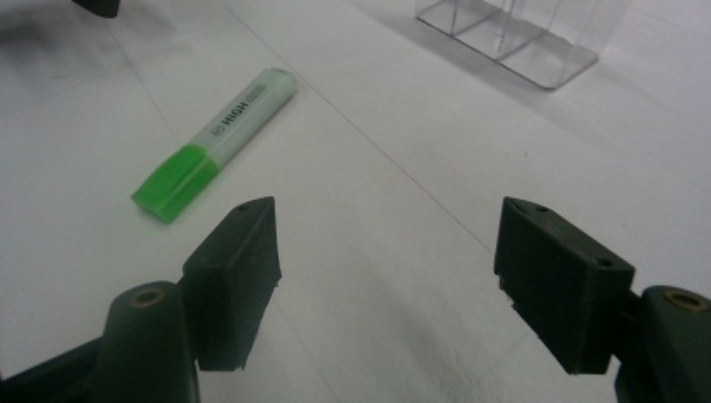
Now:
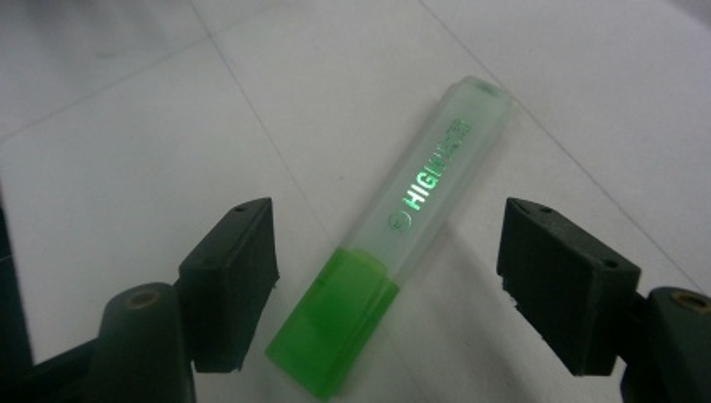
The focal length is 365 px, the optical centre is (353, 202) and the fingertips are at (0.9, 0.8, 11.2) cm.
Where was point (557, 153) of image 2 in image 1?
[324, 104]
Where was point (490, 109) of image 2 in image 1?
[279, 79]
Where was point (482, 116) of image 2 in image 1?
[273, 82]
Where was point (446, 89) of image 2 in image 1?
[258, 74]
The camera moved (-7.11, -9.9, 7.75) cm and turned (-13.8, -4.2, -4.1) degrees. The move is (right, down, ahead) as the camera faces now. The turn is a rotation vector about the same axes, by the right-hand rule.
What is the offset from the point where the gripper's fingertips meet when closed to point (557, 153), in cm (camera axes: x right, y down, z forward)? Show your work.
Match in image 1: (324, 104)
Lens distortion: small
Corrected for the turn = (324, 104) rotated by (13.8, 4.2, 4.1) degrees = (360, 0)
Shift in x = 360 - 557 = -197 px
Pixels from centre = 360 - 353 = 7 px
Depth = (focal length * move right - pixels from centre * move ahead) / shift = (365 * (-7.11) - 7 * 7.75) / (-197) = (-2595.15 - 54.25) / (-197) = -2649.4 / (-197) = 13.4 cm
Right of the camera = (x - centre x) * depth / focal length = (557 - 353) * 13.4 / 365 = 7.5 cm
Down from the camera = (y - centre y) * depth / focal length = (153 - 202) * 13.4 / 365 = -1.8 cm
From the fingertips = (right, down, depth) - fingertips = (7.5, -1.8, 13.4) - (0.9, 0.8, 11.2) = (6.6, -2.6, 2.2) cm
Is that point where the fingertips would close? no
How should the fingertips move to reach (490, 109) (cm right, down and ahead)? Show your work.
Match in image 1: (279, 79)
Lens distortion: small
Corrected for the turn = (279, 79) rotated by (13.8, 4.2, 4.1) degrees = (313, -32)
Shift in x = 313 - 490 = -177 px
Pixels from centre = 313 - 353 = -40 px
Depth = (focal length * move right - pixels from centre * move ahead) / shift = (365 * (-7.11) - (-40) * 7.75) / (-177) = (-2595.15 - (-310)) / (-177) = -2285.15 / (-177) = 12.9 cm
Right of the camera = (x - centre x) * depth / focal length = (490 - 353) * 12.9 / 365 = 4.8 cm
Down from the camera = (y - centre y) * depth / focal length = (109 - 202) * 12.9 / 365 = -3.3 cm
From the fingertips = (right, down, depth) - fingertips = (4.8, -3.3, 12.9) - (0.9, 0.8, 11.2) = (3.9, -4.1, 1.7) cm
Is that point where the fingertips would close? no
